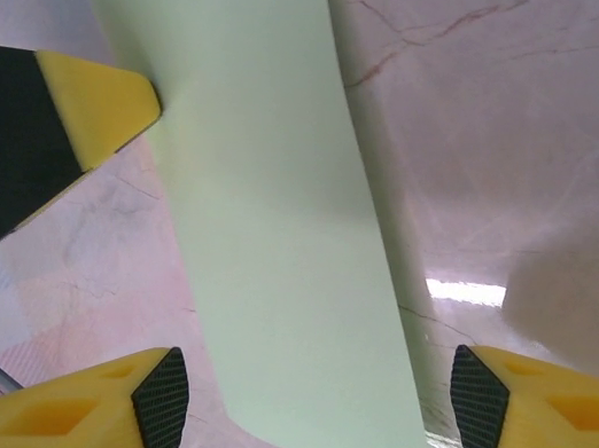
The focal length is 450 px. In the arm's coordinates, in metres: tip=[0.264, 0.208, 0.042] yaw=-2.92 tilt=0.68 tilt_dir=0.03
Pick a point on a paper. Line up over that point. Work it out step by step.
Paper: at (210, 8)
Where the gripper would land: (398, 299)
Offset right in the picture ≈ -0.062 m
Offset up in the picture ≈ 0.074 m
Picture right, in the arm's axes = (cos(yaw), sin(yaw)) = (cos(-2.92), sin(-2.92)) = (-0.976, -0.220)
Picture up, in the arm's axes = (-sin(yaw), cos(yaw)) = (0.220, -0.976)
Move = offset right × picture right + offset up × picture up = -0.062 × (-0.976, -0.220) + 0.074 × (0.220, -0.976) = (0.077, -0.059) m
Target = tip + move = (0.264, 0.208) + (0.077, -0.059) = (0.341, 0.149) m
Distance to move = √(0.077² + (-0.059)²) = 0.097 m
Lined up to begin with (within 0.02 m)? 0.097 ≥ 0.02, so no
